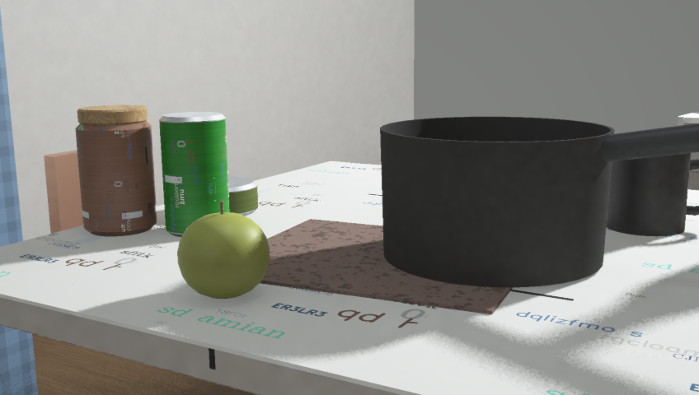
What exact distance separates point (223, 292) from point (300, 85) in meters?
4.511

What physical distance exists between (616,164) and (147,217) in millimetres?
481

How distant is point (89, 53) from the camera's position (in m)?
3.830

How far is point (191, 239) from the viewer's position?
57.5 cm

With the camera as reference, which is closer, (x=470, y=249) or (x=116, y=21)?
(x=470, y=249)

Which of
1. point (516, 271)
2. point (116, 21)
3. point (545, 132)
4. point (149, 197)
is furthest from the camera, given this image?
point (116, 21)

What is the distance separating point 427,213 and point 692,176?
1.899m

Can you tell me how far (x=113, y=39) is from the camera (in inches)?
154.44

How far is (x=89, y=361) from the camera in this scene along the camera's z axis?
7.644 ft

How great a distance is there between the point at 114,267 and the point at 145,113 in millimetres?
185

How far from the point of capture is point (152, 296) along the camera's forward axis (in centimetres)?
60.5

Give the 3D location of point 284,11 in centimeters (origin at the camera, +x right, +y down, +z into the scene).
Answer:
(-40.2, -115.9, 482.6)

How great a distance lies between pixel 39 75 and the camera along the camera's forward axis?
11.962 ft

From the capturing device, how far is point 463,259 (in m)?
0.611

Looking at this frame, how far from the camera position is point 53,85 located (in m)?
3.707

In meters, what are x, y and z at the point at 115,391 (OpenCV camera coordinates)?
(-0.640, 0.532, 2.130)

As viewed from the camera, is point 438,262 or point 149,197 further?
point 149,197
